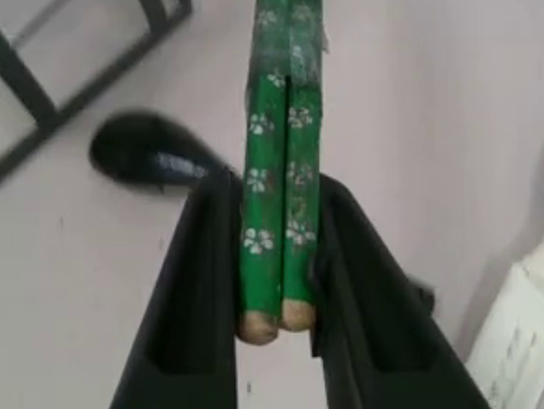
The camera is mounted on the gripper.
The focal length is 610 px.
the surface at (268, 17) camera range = 0.13 m.
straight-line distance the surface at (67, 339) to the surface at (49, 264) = 0.04 m.
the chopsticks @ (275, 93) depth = 0.12 m.
